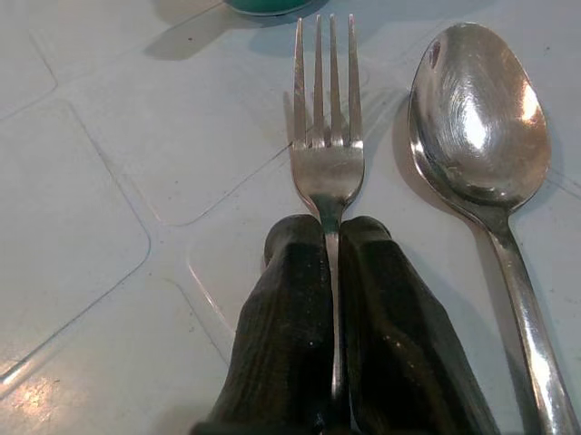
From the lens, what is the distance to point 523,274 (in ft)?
0.30

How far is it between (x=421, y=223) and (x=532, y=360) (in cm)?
4.3

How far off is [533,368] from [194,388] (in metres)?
0.08

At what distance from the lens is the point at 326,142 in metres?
0.12

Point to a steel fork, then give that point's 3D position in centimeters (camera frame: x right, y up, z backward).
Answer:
(328,167), at (1.2, 1.5, -12.0)

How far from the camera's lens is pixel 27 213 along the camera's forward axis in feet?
0.42

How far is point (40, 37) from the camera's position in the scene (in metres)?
0.19

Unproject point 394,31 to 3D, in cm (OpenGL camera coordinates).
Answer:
(4.4, 7.6, -15.4)

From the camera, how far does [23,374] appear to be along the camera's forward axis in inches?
3.86

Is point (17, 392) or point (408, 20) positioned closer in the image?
point (17, 392)

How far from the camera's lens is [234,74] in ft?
0.51

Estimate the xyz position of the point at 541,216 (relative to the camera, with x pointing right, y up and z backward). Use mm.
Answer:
(73, -1, -106)

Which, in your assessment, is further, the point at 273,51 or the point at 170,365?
the point at 273,51

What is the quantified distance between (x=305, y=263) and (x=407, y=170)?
6.0 cm

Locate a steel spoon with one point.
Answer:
(477,119)

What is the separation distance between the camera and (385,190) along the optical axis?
115 mm

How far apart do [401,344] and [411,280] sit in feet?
0.04

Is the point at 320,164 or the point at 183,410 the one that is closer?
the point at 183,410

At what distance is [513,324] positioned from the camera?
0.295ft
